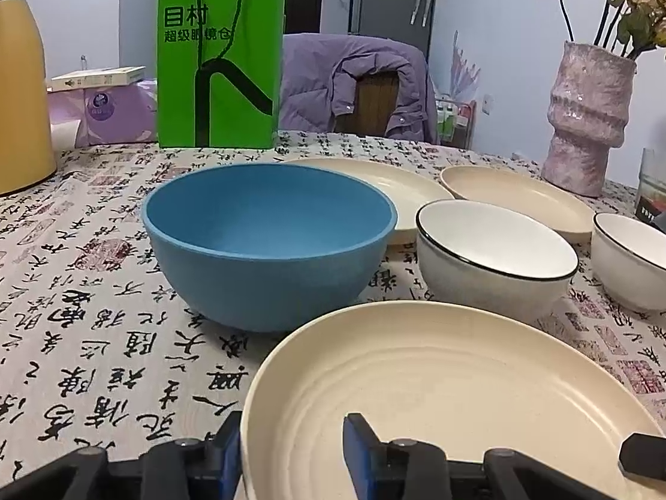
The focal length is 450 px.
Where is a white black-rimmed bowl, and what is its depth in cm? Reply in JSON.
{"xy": [481, 236], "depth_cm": 32.0}
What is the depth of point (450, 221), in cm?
31.4
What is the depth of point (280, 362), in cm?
17.5
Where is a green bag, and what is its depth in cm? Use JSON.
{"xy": [218, 17], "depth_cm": 51.9}
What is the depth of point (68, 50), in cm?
226.5
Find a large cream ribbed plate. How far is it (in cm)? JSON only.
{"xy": [461, 380], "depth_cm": 21.0}
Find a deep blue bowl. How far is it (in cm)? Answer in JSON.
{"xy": [292, 220], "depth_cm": 32.2}
